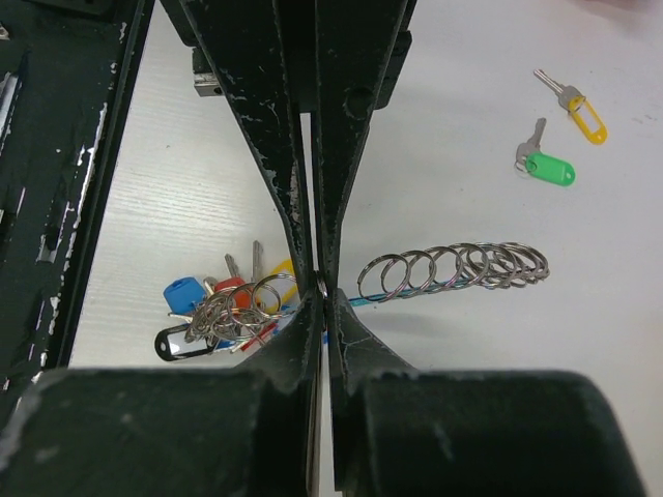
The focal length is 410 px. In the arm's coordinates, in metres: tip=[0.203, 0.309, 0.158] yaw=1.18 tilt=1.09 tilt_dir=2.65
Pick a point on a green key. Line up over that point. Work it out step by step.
Green key: at (546, 168)
Where the gripper would land: (290, 312)
Error right in the picture ≈ 0.218 m
Error up in the picture ≈ 0.122 m
Picture right, in the arm's axes = (cos(yaw), sin(yaw)) = (cos(1.18), sin(1.18)) = (0.381, 0.925)
Picture up, in the arm's axes = (-sin(yaw), cos(yaw)) = (-0.925, 0.381)
Move = error right × picture right + error up × picture up = 0.218 × (0.381, 0.925) + 0.122 × (-0.925, 0.381) = (-0.030, 0.248) m
Target = tip + move = (0.203, 0.309) + (-0.030, 0.248) = (0.173, 0.557) m
Distance to move = √((-0.030)² + 0.248²) = 0.250 m
Lined up before moving (within 0.02 m)? 0.250 ≥ 0.02, so no
